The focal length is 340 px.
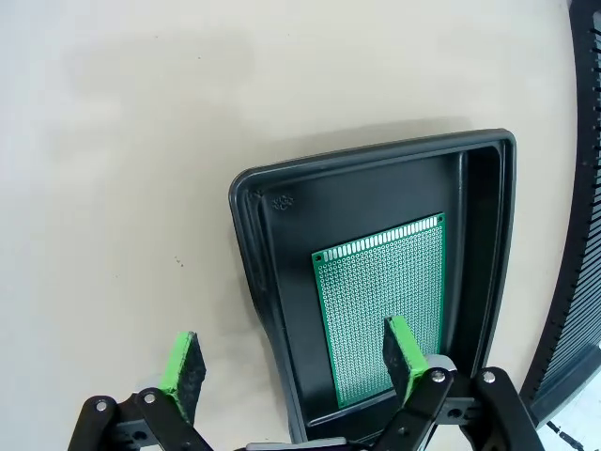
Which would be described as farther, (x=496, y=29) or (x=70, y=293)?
(x=496, y=29)

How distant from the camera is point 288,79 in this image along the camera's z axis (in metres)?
0.131

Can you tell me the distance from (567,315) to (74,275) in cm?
37.9

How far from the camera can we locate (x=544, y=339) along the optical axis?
0.272m

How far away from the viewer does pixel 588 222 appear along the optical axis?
8.27 inches

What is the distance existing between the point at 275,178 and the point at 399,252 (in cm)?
9.2

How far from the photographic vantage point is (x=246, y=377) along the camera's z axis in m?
0.173

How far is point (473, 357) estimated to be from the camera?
19.3 centimetres

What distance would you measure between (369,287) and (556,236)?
18.7cm

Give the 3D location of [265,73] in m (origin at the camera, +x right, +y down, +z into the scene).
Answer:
(-0.014, -0.063, 0.127)

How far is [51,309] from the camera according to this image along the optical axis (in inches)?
5.05

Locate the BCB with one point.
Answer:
(385,310)

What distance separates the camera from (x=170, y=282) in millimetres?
143

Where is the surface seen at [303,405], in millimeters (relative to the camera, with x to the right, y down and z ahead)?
(3, 108, 190)

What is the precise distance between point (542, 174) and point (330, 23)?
0.182 metres

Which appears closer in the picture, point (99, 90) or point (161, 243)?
point (99, 90)

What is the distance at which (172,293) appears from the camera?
0.476 feet

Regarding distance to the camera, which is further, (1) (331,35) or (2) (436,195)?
(2) (436,195)

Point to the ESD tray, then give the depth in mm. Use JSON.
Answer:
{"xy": [377, 187], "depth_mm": 158}
